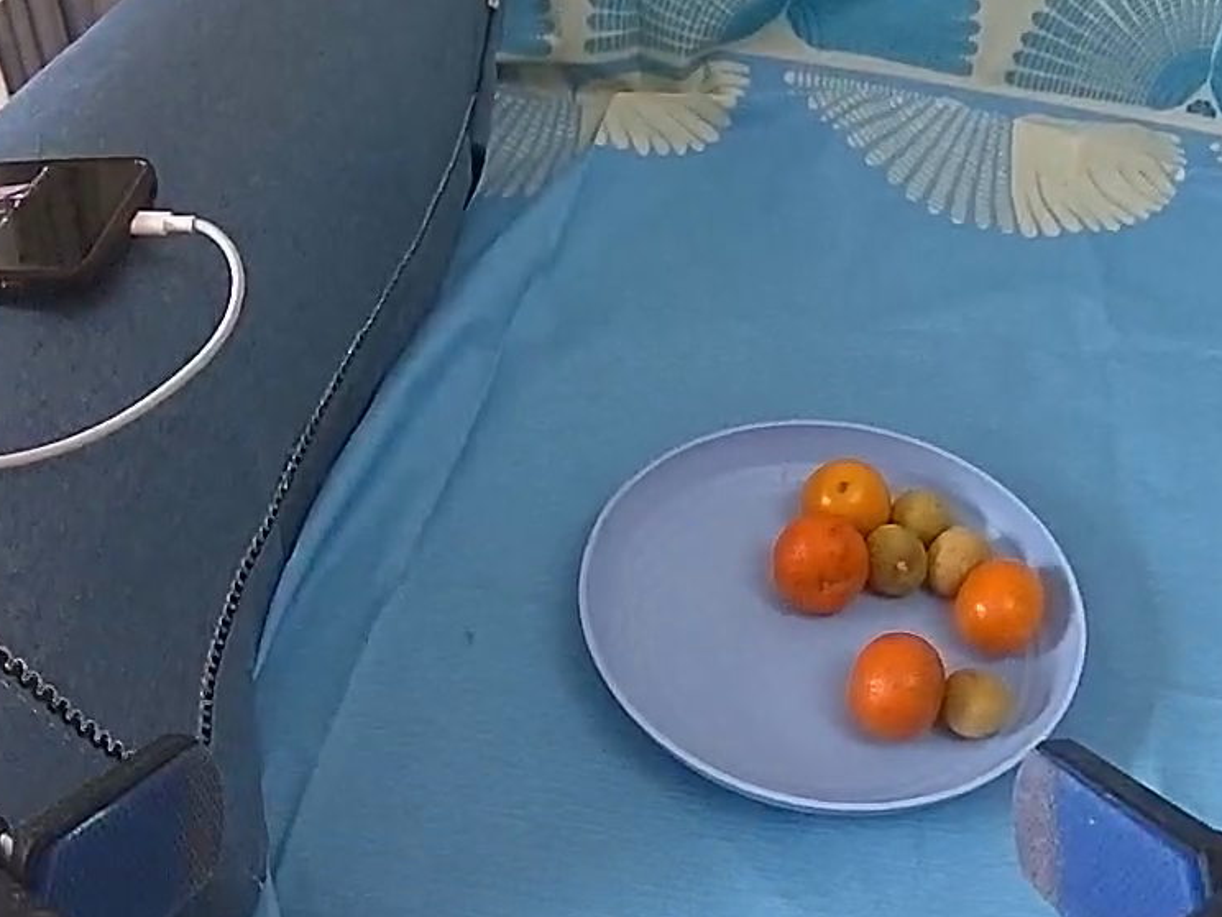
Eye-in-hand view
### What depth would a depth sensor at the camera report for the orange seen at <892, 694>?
16.4 inches.

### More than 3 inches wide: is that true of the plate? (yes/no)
Yes.

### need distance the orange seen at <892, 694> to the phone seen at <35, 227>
13.5 inches.

